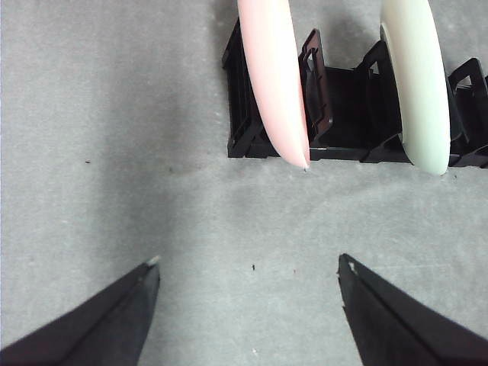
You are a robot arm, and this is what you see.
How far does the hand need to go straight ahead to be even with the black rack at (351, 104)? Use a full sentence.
Along where the gripper points, the separation between its tips and the black rack at (351, 104) is 0.316 metres.
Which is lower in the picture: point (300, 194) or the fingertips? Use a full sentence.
The fingertips are lower in the picture.
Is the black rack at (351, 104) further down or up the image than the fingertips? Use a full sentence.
In the image, the black rack at (351, 104) appears further up.
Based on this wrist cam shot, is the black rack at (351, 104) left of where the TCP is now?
Nope
